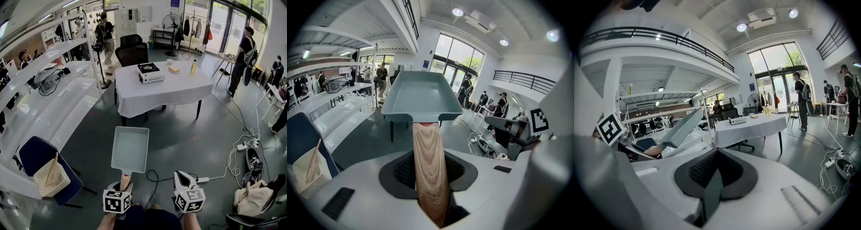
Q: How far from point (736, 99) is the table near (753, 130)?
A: 12.2 feet
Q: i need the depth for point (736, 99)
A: 13.9 feet
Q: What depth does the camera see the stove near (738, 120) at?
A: 3.3 feet
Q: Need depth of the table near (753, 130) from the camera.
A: 2.6 feet
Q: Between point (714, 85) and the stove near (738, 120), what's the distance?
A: 13.5 feet
